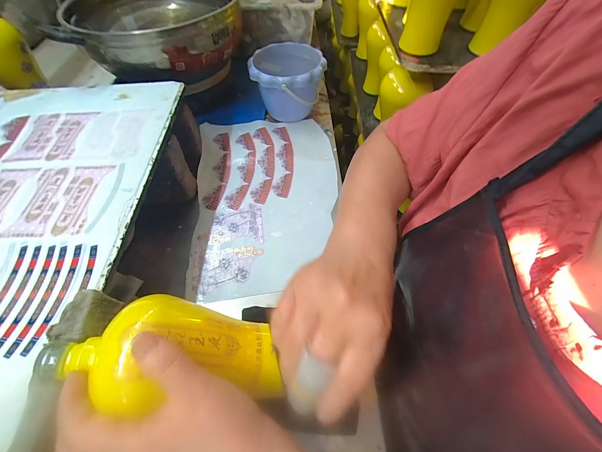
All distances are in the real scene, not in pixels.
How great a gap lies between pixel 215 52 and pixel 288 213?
1.141ft

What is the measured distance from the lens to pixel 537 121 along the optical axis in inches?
7.40

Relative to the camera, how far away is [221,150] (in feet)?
1.874

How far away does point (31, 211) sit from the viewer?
0.321 m

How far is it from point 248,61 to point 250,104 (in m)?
0.122

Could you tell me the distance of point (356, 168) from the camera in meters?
0.330

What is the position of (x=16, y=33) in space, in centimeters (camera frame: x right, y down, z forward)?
(-50.4, -34.1, 47.5)

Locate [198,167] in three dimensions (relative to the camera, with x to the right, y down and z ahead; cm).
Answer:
(-19.7, -11.3, 51.6)

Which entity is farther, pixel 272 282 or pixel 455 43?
pixel 455 43

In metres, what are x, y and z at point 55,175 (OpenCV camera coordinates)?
(-0.323, -0.066, 0.352)

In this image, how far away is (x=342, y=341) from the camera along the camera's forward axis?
175mm

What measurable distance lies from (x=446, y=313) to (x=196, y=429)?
205mm

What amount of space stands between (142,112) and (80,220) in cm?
20.7

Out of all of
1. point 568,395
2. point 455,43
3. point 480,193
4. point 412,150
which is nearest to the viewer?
point 568,395

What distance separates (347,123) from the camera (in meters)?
1.213

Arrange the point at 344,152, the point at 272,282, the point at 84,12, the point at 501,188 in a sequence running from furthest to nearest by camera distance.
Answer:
the point at 344,152, the point at 84,12, the point at 272,282, the point at 501,188

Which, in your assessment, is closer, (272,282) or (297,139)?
(272,282)

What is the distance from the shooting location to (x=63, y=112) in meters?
0.430

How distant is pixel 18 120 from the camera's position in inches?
16.67

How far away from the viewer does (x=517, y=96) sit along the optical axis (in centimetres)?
20.1

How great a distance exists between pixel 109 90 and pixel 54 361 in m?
0.441

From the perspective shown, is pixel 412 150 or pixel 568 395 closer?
pixel 568 395

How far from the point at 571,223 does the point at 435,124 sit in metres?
0.150
